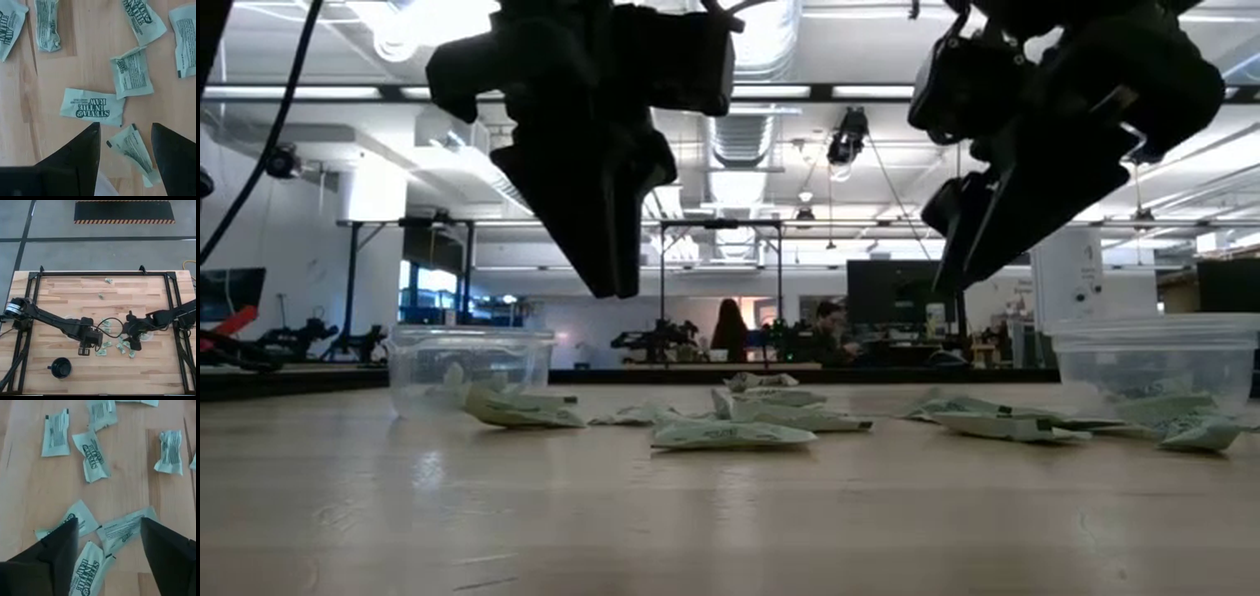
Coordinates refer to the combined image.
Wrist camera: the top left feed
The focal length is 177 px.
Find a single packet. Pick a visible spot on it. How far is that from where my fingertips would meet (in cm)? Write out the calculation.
Where the fingertips would meet: pixel (126, 130), depth ≈ 11.0 cm
Single packet: pixel (131, 150), depth ≈ 17.2 cm
Forward = object depth − fingertip depth = 17.2 − 11.0 = 6.2 cm
Right of the fingertips ≈ 1.1 cm
Down from the fingertips ≈ 3.0 cm
Distance = √(forward² + right² + down²) = √(6.2² + 1.1² + 3.0²) = 7.0 cm
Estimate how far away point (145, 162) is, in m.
0.17
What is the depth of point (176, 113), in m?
0.17
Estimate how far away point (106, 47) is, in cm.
16.6
